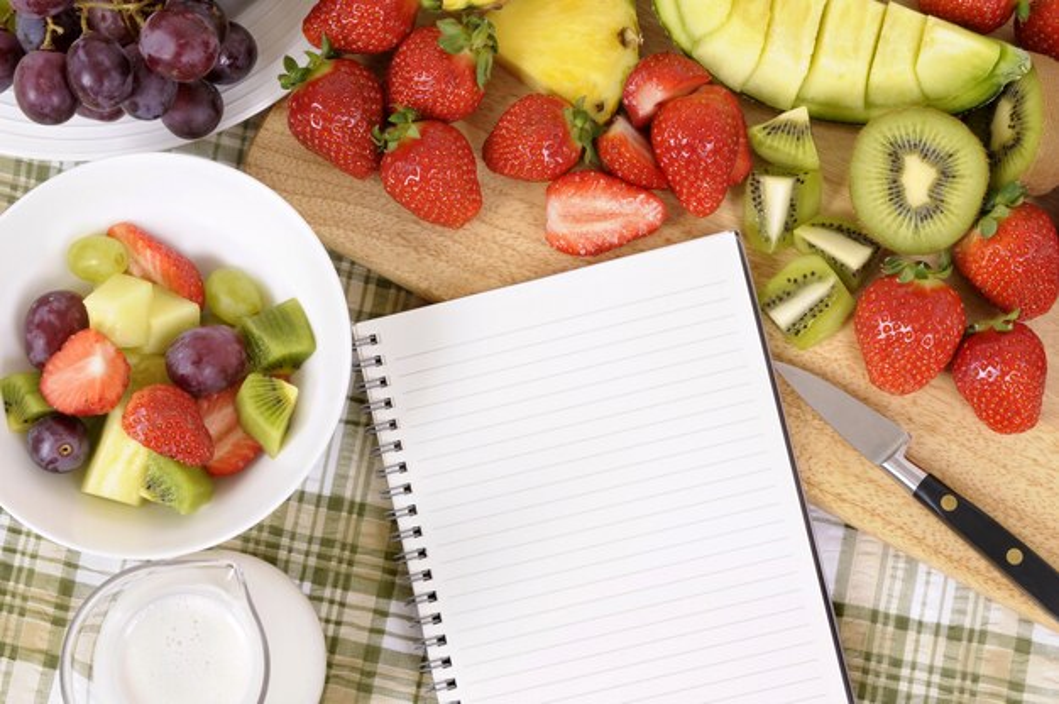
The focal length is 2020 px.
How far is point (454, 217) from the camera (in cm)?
73.4
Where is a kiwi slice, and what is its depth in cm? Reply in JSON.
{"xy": [917, 180], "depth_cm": 72.3}
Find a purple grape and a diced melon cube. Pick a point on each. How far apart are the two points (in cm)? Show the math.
Purple grape: at (207, 359), depth ~ 67.9 cm
Diced melon cube: at (117, 464), depth ~ 68.4 cm
Difference in the image plane ~ 4.7 cm
Depth difference = 68.4 - 67.9 = 0.5 cm
Total distance = sqrt(difference in the image plane**2 + depth difference**2) = sqrt(4.7**2 + 0.5**2) = 4.7 cm
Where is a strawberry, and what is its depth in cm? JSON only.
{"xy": [335, 110], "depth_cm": 72.1}
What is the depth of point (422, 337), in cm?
74.8
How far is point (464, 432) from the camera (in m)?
0.749
